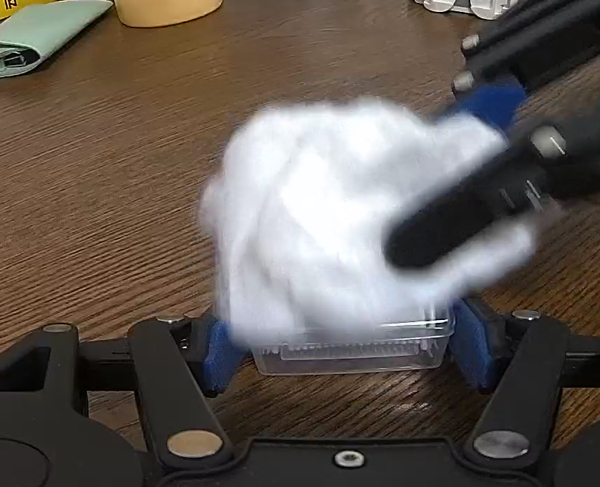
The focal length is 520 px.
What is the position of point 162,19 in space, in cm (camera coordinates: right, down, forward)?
(-11.5, -17.6, 38.8)

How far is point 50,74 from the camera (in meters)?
0.343

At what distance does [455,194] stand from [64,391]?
0.092m

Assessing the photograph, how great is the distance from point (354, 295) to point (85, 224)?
0.145 meters

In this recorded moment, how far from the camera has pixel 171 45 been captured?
0.361m

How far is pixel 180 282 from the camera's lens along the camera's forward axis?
0.191 meters

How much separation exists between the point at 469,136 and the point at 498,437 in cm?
8.6

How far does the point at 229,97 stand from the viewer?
0.960ft

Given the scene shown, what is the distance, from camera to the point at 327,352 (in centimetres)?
13.0

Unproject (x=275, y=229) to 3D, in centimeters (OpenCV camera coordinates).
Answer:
(-0.6, -0.3, 12.2)

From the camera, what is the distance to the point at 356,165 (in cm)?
13.1

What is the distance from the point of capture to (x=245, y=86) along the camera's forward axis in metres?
0.302

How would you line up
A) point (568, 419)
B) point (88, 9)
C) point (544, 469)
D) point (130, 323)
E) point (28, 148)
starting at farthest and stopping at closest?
point (88, 9) > point (28, 148) > point (130, 323) > point (568, 419) > point (544, 469)

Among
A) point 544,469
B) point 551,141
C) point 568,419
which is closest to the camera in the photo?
point 544,469

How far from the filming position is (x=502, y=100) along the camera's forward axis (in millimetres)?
148

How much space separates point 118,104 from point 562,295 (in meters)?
0.259

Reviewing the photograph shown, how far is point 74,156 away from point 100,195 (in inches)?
1.72

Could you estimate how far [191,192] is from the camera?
0.230m

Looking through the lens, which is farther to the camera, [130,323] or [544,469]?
[130,323]

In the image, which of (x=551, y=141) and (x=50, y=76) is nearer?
(x=551, y=141)

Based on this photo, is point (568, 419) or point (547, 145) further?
point (568, 419)

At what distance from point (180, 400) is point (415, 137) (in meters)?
0.088

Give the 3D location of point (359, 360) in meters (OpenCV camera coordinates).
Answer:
(0.015, 0.030, 0.132)
